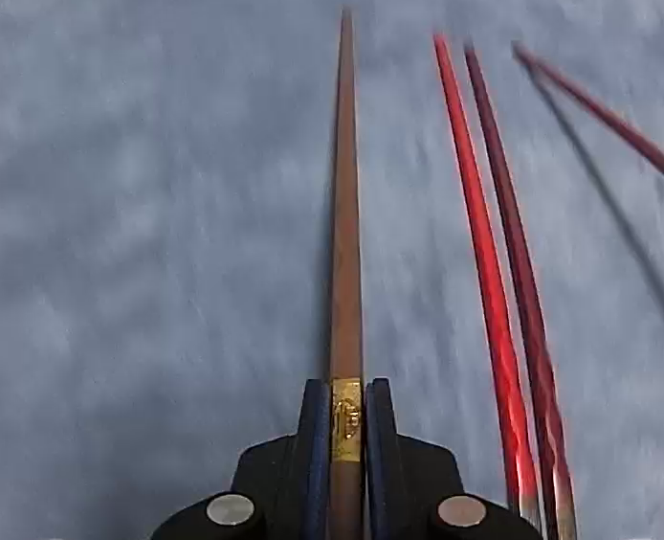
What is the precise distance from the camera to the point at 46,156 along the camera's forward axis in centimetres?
20.6

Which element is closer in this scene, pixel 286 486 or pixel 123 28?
pixel 286 486

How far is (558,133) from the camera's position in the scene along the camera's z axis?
0.234 metres

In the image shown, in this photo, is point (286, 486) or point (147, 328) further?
point (147, 328)

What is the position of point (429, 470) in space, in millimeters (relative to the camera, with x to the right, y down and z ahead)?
(16, 33, 92)

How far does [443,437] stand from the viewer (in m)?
0.169

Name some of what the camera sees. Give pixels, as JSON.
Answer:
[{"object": "brown chopstick", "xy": [344, 214]}]

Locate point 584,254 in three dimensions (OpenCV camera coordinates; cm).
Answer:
(9.4, -0.5, 20.5)

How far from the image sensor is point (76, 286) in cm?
18.2

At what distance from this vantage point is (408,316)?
0.188m

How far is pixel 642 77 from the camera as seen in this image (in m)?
0.262

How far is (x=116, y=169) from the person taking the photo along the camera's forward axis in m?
0.205

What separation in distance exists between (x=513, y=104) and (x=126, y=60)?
16.9 cm

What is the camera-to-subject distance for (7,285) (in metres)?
0.179

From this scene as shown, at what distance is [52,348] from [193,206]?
2.71 inches

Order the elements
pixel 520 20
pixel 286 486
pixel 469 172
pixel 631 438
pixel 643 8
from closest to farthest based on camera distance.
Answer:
pixel 286 486 → pixel 631 438 → pixel 469 172 → pixel 520 20 → pixel 643 8

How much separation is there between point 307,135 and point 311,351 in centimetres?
8.7

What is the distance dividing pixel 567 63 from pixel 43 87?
0.800 feet
